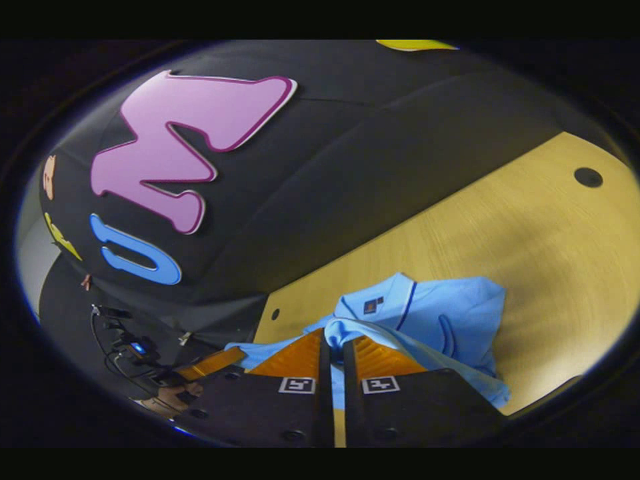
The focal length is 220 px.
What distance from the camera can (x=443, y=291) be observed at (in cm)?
26.4

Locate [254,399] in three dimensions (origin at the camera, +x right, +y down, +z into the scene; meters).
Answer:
(-0.024, 0.061, 0.050)

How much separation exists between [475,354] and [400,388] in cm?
20.8

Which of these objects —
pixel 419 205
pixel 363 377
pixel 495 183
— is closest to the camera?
pixel 363 377

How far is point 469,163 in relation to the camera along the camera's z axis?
0.31 m

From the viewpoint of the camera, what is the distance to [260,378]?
0.213 ft

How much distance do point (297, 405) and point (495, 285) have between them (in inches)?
10.89

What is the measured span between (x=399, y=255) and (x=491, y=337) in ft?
0.90

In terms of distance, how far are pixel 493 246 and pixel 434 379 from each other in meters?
0.28

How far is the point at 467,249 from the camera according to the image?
0.902 ft

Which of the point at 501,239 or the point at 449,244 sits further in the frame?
the point at 449,244

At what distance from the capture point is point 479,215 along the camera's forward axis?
287 mm

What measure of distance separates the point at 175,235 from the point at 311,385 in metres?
0.46

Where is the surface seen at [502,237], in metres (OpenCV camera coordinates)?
(0.265, -0.007, 0.228)

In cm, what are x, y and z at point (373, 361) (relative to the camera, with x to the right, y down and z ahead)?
(2.6, 7.0, 8.9)

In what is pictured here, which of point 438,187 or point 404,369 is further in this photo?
point 438,187

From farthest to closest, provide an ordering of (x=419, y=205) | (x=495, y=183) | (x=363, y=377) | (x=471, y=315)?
(x=419, y=205) → (x=495, y=183) → (x=471, y=315) → (x=363, y=377)

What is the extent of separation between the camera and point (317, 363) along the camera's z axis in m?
0.09

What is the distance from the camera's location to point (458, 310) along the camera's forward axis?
22.4cm

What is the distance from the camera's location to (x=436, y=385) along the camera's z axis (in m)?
0.05

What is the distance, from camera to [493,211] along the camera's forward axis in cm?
26.3

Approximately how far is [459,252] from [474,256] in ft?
0.10

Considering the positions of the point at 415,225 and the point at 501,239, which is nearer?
the point at 501,239
